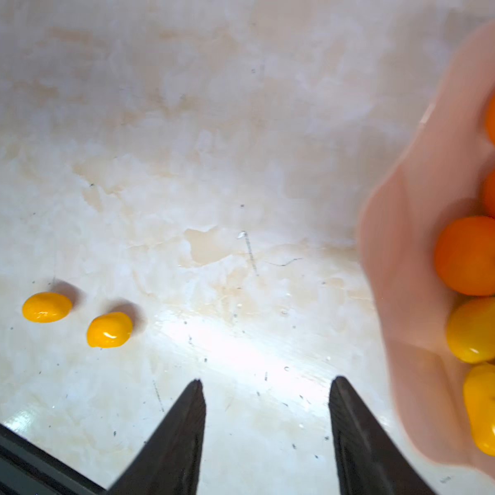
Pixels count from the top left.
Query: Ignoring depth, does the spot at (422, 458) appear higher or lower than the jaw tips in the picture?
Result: Lower.
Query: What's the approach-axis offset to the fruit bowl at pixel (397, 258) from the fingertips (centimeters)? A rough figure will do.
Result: 8 cm.
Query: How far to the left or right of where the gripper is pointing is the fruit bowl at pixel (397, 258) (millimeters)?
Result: Right by 75 mm.
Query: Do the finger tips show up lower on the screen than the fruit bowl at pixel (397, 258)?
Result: Yes.
